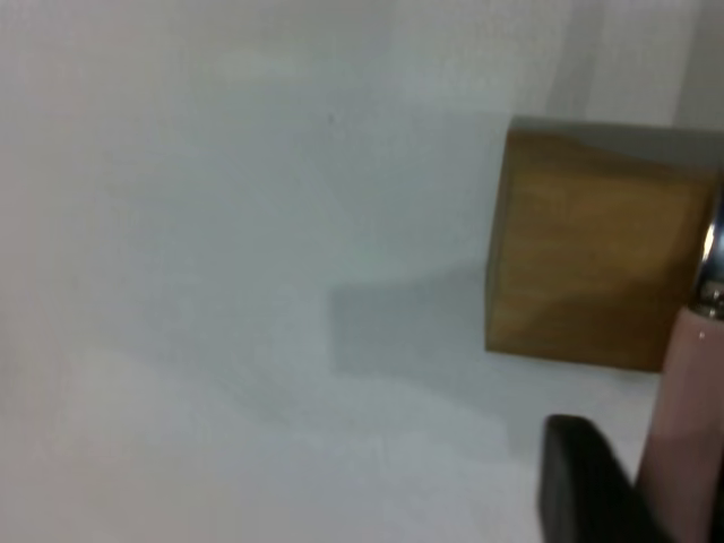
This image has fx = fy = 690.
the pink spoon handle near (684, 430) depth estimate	10.7 centimetres
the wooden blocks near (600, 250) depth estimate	10.7 centimetres
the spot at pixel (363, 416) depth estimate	15.7 centimetres
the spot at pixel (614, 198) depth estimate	10.5 centimetres
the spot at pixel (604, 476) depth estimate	10.1 centimetres
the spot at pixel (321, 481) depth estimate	16.7 centimetres
